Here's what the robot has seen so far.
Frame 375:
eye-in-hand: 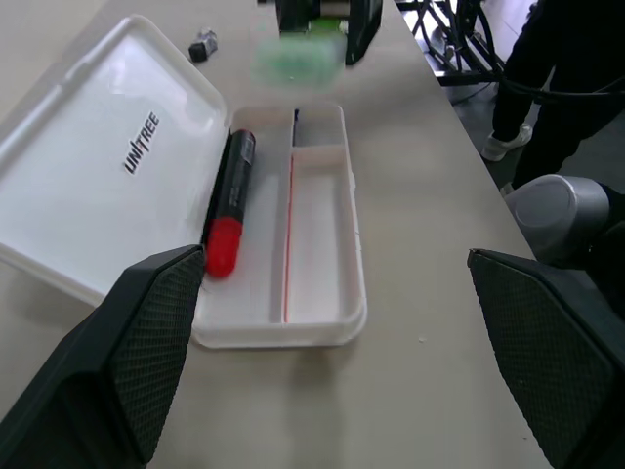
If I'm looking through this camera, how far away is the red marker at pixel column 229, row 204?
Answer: 8.3 inches
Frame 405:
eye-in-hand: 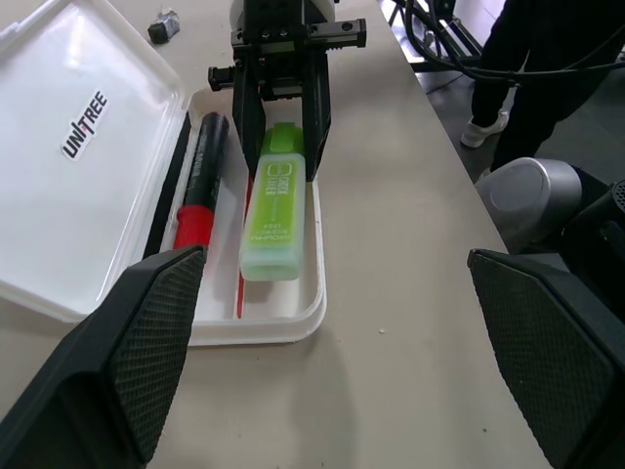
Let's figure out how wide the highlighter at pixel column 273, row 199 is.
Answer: 1.0 inches
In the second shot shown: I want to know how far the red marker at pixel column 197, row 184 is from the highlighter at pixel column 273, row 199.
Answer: 1.9 inches
